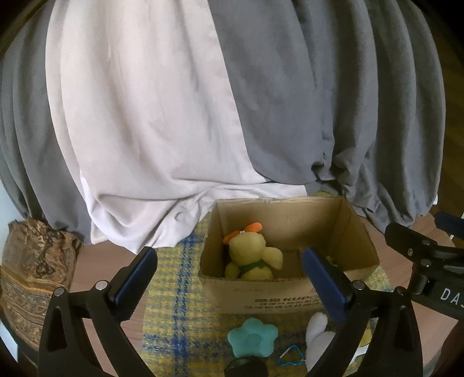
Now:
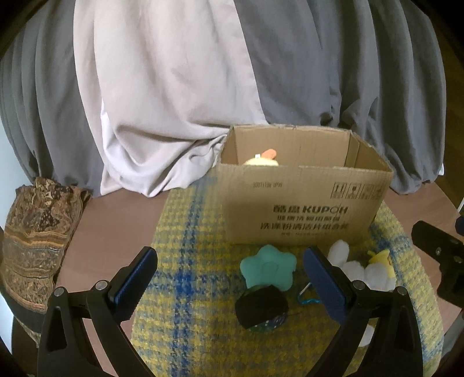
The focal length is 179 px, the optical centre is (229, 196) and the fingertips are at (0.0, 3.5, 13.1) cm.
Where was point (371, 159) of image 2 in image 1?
[358, 236]
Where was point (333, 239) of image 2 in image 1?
[314, 309]
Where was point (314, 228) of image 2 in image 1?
[295, 306]
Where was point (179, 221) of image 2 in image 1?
[169, 286]
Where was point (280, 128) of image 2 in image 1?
[266, 202]
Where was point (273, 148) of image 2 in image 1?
[259, 221]
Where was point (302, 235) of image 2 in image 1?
[284, 310]
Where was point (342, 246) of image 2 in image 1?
[321, 318]
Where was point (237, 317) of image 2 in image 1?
[226, 376]
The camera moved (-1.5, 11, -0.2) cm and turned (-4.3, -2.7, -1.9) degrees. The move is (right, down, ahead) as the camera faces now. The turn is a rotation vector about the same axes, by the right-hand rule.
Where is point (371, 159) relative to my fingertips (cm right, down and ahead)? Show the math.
Match in image 1: (358, 236)
Lens distortion: too large to triangulate
Estimated depth: about 21.1 cm
Right of the camera: about 22.1 cm
Down from the camera: about -5.9 cm
Offset = (right, down, depth) - fingertips = (22.1, -5.9, 21.1) - (0.0, 3.5, 13.1) = (22.1, -9.4, 8.0) cm
Between the fingers? no
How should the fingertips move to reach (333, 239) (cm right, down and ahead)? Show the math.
Match in image 1: (314, 309)
Lens distortion: too large to triangulate
Estimated depth: about 24.4 cm
Right of the camera: about 16.4 cm
Down from the camera: about 6.7 cm
Offset = (right, down, depth) - fingertips = (16.4, 6.7, 24.4) - (0.0, 3.5, 13.1) = (16.4, 3.2, 11.3) cm
Between the fingers? no
